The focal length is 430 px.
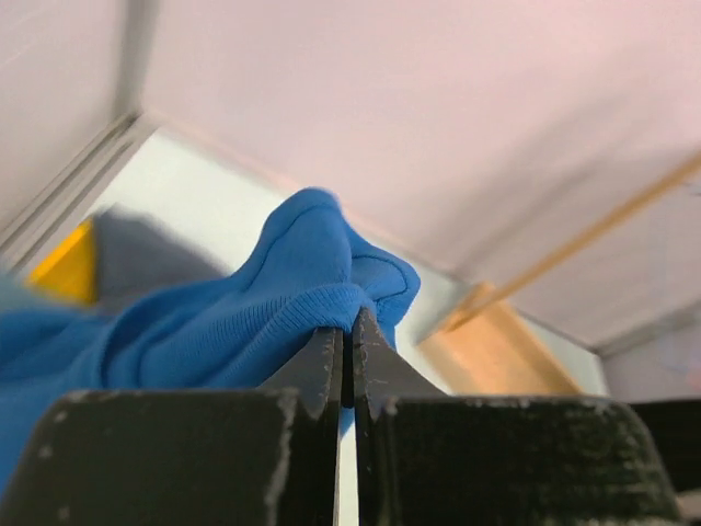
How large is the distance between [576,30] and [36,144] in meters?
0.721

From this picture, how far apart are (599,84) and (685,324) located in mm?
643

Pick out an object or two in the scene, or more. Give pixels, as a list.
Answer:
- blue fabric (274, 307)

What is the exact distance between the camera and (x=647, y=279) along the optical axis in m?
0.899

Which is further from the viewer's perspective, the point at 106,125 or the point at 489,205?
the point at 489,205

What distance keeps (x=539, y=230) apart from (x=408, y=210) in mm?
260

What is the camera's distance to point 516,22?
57.5 centimetres

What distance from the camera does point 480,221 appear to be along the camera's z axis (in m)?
0.837

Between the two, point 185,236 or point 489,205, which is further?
point 489,205

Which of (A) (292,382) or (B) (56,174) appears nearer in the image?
(A) (292,382)

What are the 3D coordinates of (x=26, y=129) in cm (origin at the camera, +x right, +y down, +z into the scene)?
(-38.3, -16.0, 49.5)

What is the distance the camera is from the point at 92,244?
1.634 ft

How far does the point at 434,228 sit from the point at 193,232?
1.504 ft

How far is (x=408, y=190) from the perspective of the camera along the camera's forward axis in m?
0.801

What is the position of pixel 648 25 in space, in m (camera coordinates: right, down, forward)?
(0.389, -0.318, 0.560)

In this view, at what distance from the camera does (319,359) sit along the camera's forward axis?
0.309 ft

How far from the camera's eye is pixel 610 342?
1068 millimetres

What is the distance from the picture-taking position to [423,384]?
81 millimetres
